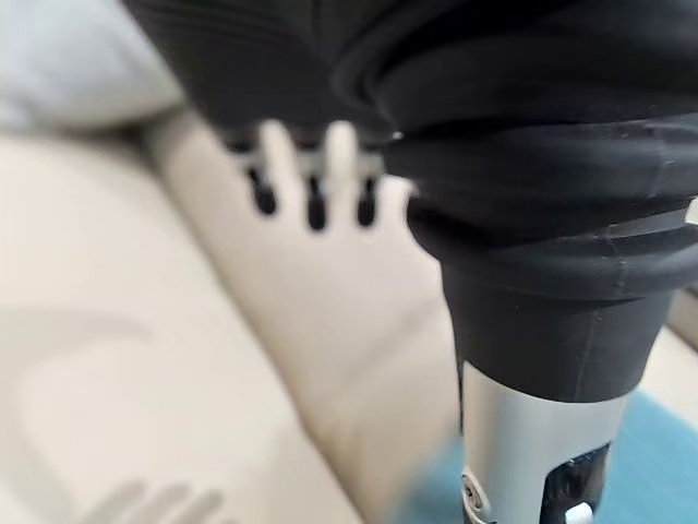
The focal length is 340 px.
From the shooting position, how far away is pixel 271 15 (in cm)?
6.2

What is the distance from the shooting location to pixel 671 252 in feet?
0.205

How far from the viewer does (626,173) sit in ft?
0.172

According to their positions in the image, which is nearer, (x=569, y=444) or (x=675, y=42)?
(x=675, y=42)

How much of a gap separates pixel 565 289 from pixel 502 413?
3.8 cm

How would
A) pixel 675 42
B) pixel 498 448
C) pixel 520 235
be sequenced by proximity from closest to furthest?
pixel 675 42, pixel 520 235, pixel 498 448

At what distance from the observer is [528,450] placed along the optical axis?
0.283ft

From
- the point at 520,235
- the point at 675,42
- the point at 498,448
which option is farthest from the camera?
the point at 498,448

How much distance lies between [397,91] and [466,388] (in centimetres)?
7.4

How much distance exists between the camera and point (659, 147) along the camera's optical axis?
52 mm

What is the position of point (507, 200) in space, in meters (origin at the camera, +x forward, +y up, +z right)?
(0.060, 0.014, 0.026)

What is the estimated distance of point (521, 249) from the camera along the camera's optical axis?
6.4 centimetres

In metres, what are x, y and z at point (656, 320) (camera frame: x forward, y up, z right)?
(0.072, -0.008, 0.063)

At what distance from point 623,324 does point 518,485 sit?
0.051 metres

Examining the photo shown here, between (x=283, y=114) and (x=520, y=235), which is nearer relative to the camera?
(x=520, y=235)

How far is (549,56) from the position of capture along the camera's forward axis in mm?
46

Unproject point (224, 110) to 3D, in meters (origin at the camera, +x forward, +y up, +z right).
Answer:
(0.091, 0.045, -0.035)

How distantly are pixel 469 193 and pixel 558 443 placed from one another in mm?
66

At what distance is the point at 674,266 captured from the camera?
0.062 m

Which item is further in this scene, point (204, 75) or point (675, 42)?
point (204, 75)

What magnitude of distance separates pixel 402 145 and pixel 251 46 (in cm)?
3.7

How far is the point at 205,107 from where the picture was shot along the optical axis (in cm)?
9.0

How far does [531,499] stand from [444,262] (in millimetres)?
70
